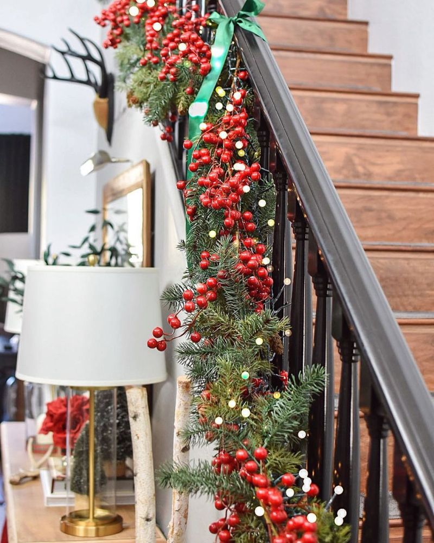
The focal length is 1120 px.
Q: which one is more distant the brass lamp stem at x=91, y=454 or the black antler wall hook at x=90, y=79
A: The black antler wall hook
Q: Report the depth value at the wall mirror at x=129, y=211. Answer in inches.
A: 134.8 in
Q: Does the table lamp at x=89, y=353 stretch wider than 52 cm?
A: No
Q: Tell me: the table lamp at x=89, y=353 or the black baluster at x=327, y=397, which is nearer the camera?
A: The black baluster
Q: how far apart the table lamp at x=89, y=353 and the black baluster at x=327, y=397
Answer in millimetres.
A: 712 mm
